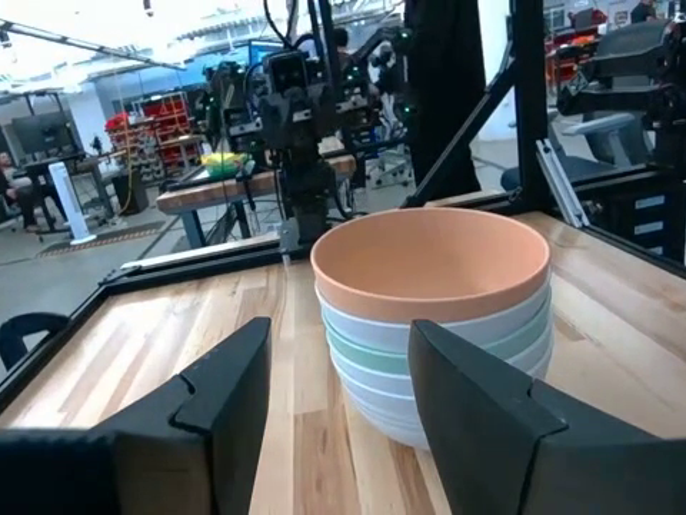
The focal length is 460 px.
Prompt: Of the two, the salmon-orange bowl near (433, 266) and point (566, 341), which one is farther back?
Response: point (566, 341)

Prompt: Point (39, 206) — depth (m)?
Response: 5.04 meters

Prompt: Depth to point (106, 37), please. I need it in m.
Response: 4.73 meters

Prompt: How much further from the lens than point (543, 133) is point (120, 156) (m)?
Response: 4.42 meters

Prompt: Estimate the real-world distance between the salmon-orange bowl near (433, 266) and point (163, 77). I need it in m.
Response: 5.52 meters

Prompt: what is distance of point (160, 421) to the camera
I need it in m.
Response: 0.06 meters

